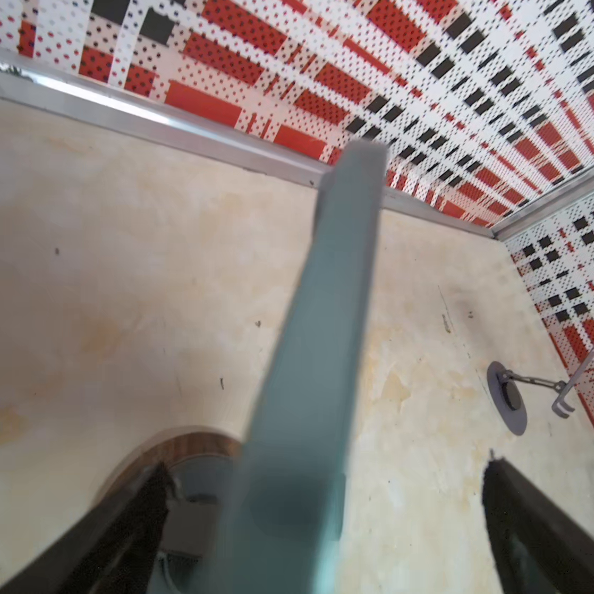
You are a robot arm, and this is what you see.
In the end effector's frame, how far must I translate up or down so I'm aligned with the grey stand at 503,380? 22.7 cm down.
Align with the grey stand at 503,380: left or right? Right.
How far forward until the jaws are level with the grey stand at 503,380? 28.9 cm.
